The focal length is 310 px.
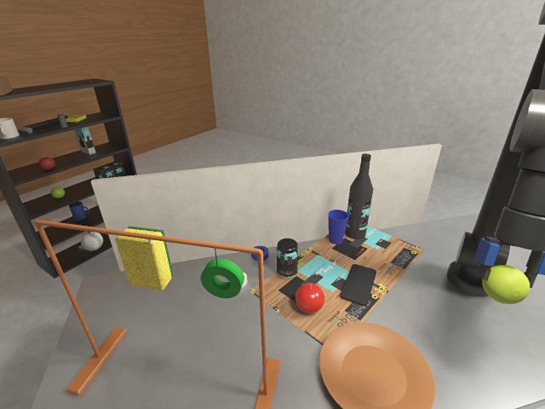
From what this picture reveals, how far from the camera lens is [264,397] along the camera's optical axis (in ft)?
2.03

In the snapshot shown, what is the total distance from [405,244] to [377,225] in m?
0.54

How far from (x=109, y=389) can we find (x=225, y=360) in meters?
0.24

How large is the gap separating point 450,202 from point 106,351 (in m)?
2.65

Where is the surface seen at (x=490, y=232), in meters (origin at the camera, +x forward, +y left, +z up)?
(0.795, -0.559, -0.071)

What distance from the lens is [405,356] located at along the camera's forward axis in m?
0.69

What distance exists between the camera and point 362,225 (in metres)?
1.07

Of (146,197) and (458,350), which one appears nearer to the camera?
(458,350)

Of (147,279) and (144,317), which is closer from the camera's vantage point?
(147,279)

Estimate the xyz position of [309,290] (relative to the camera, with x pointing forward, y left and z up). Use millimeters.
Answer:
(790, -95, -221)

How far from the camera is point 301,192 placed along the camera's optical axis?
139.7 centimetres

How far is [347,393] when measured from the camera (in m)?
0.63

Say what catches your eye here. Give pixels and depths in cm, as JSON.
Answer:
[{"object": "phone", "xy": [358, 285], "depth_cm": 89.2}, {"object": "ball", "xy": [91, 241], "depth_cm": 50.3}, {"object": "plate", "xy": [375, 369], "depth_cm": 67.6}]

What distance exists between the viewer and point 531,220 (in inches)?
18.76

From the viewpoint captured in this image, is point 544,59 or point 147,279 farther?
point 544,59

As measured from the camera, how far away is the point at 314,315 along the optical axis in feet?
2.65

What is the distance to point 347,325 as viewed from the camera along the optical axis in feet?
2.47

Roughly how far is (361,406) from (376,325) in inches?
7.70
